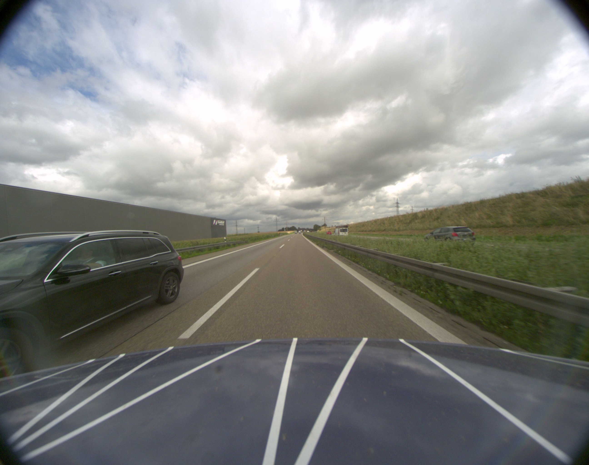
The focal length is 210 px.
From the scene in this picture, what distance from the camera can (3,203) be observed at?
3991cm

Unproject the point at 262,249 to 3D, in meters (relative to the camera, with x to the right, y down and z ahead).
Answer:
(-3.34, 1.47, 20.79)

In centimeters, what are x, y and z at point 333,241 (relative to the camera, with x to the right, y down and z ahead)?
(328, 59, 1793)

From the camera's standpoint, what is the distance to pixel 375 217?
76.0 metres

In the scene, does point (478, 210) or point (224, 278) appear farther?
point (478, 210)

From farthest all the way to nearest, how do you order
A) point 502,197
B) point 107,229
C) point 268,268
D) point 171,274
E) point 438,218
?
point 107,229, point 438,218, point 502,197, point 268,268, point 171,274

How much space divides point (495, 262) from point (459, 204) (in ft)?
135

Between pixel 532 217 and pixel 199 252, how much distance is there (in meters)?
32.7

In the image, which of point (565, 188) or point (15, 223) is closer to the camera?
point (565, 188)

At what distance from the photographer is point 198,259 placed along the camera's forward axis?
14.3 metres

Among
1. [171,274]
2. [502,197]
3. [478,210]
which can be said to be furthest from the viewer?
[478,210]

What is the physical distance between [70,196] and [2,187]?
1187cm

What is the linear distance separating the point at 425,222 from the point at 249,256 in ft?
121

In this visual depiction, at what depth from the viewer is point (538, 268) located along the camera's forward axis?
12.9 feet

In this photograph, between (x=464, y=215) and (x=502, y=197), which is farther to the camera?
(x=464, y=215)

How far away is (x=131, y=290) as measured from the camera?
3.61m

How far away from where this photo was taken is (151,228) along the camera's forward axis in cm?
7938

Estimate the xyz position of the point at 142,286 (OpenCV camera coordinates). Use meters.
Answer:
(-2.92, 0.98, 3.94)

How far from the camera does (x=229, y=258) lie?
14039 mm

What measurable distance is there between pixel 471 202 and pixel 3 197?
279 ft

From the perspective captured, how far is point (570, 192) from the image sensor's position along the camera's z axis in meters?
20.5

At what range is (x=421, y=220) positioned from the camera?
41.6 metres

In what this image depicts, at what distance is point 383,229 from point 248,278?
53.6 m
